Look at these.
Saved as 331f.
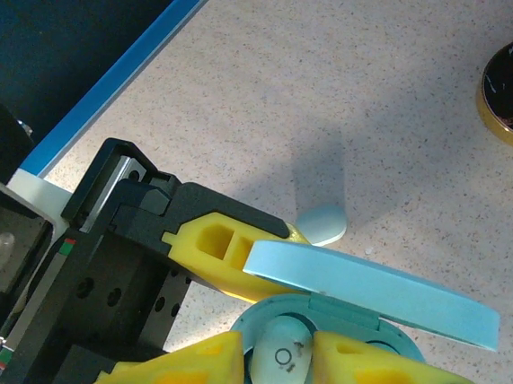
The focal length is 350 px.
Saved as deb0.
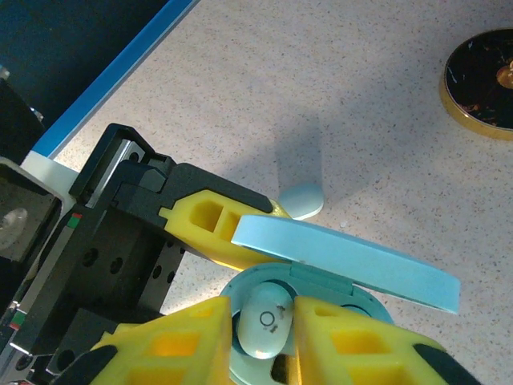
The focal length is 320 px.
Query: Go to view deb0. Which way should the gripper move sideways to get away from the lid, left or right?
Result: left
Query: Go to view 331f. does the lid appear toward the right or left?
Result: right
